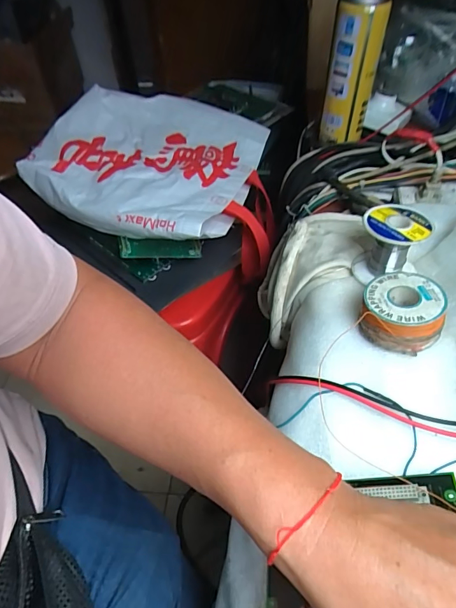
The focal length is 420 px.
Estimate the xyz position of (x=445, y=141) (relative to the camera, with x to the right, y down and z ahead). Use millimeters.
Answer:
(261, -196, 499)

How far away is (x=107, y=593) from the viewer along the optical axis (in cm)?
35.0

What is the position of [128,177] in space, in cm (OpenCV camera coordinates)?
(-14.8, -18.7, 62.0)

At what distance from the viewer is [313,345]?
39.7cm

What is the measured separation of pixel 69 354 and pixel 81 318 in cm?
2.5

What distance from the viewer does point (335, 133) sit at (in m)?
0.615

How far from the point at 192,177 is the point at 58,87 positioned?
38.85 inches

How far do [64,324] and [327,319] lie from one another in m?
0.244

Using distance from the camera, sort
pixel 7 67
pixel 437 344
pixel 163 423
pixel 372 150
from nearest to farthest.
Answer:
pixel 163 423 → pixel 437 344 → pixel 372 150 → pixel 7 67

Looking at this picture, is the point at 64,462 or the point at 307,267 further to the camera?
the point at 307,267

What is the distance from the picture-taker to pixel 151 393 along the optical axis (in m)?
0.247

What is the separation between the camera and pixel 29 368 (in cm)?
28.0

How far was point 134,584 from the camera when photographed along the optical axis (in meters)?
0.361

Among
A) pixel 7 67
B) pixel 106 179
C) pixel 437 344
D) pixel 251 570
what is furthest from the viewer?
pixel 7 67

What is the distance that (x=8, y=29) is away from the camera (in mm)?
1164

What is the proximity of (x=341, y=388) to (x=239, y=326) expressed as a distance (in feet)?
1.740

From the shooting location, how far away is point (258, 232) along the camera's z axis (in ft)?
1.990

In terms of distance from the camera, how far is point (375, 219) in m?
0.407

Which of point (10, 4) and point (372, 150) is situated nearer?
point (372, 150)

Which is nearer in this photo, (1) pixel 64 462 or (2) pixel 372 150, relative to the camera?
(1) pixel 64 462

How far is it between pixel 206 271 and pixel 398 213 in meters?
0.378

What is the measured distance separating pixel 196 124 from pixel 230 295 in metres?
0.303

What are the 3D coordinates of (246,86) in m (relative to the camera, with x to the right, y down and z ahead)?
(0.042, -0.485, 0.925)
